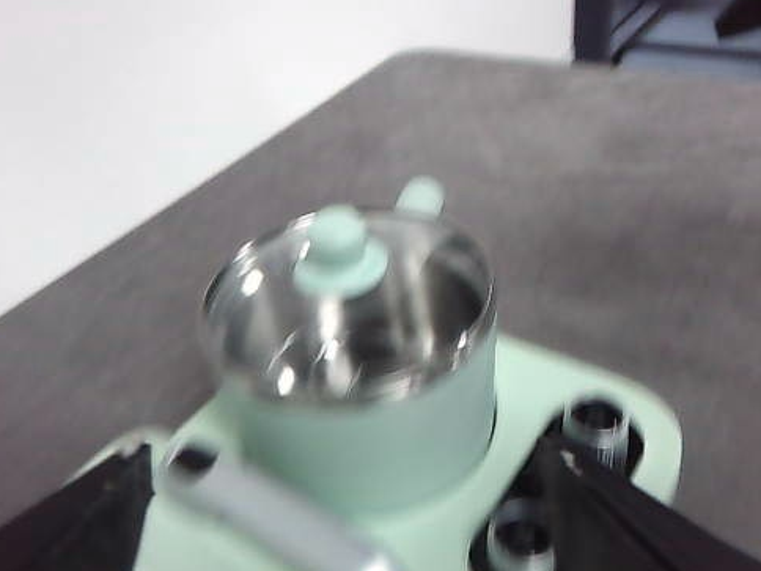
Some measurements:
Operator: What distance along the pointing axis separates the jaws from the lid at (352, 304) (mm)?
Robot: 247 millimeters
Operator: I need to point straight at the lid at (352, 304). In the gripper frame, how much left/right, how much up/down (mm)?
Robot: right 3 millimeters, then down 69 millimeters
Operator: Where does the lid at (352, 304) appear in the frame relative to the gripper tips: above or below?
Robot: above
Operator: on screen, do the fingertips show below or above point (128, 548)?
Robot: above
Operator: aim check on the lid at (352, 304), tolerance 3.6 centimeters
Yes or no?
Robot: no
